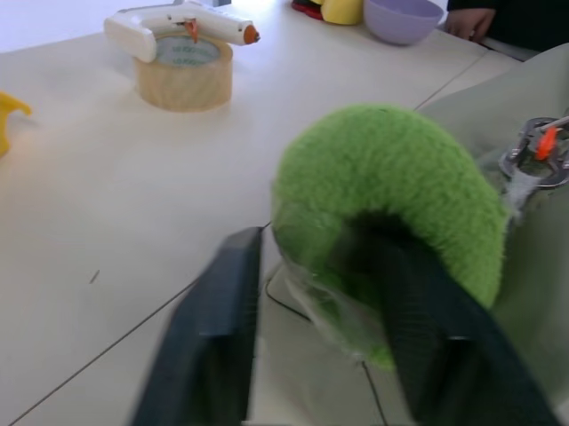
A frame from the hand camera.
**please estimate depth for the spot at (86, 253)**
24.8 cm

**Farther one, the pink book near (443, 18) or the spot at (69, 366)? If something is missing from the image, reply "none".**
none

